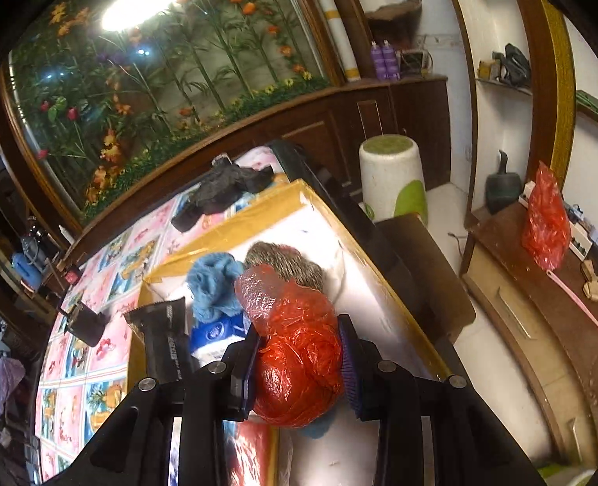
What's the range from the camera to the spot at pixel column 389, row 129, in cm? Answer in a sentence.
The distance between the lens and the spot at pixel column 389, row 129 is 114.1 centimeters.
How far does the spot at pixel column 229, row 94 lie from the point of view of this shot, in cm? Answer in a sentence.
The camera is separated from the spot at pixel column 229, row 94 by 102.9 centimeters.
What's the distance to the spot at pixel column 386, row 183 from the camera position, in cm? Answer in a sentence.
From the lens, the spot at pixel column 386, row 183 is about 93.2 centimeters away.
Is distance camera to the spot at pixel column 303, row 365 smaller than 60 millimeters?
no
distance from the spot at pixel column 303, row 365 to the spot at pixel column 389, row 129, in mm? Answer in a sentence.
Measured in 3D, the distance from the spot at pixel column 303, row 365 to the spot at pixel column 389, row 129 is 1334 millimeters.
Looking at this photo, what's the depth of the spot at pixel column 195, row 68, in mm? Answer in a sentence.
The z-distance from the camera to the spot at pixel column 195, row 68 is 890 millimeters.
